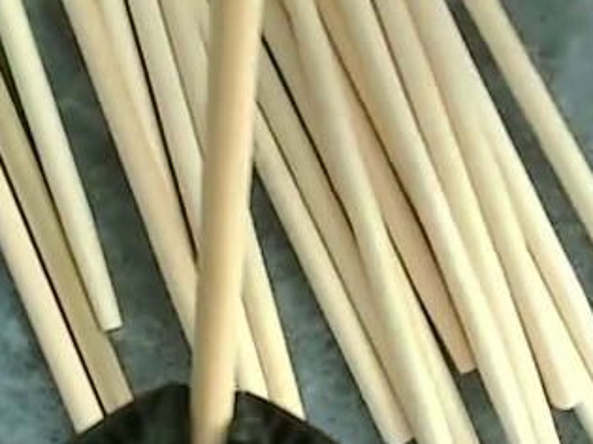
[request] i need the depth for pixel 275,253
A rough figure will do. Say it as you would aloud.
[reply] six inches
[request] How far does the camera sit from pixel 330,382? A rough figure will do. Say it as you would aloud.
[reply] six inches
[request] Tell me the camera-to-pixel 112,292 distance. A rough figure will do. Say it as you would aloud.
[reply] six inches
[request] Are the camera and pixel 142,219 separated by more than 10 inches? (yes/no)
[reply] no
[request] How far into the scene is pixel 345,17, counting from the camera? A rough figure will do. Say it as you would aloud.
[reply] six inches
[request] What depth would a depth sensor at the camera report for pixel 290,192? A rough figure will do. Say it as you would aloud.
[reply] six inches
